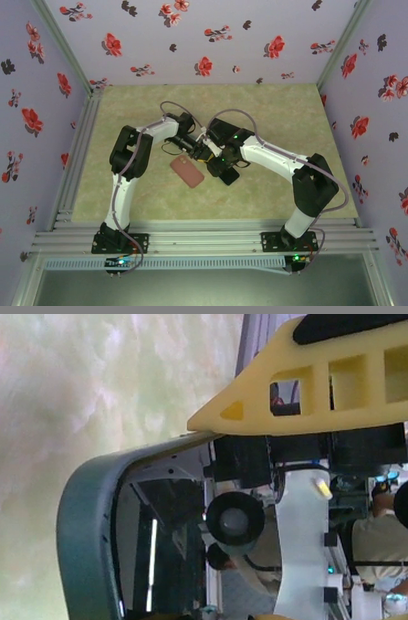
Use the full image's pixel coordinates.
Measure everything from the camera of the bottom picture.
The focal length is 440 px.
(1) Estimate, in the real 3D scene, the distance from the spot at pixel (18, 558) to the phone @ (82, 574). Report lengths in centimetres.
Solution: 11.9
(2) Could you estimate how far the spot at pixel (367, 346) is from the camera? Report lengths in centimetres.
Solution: 8.9
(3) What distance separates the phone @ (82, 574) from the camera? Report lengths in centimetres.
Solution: 5.2
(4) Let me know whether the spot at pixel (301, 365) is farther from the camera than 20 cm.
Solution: No.
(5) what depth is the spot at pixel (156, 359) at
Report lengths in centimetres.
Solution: 27.1
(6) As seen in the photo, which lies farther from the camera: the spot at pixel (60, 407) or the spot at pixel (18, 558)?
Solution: spot at pixel (60, 407)
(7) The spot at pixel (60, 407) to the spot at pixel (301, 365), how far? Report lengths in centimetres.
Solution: 12.2
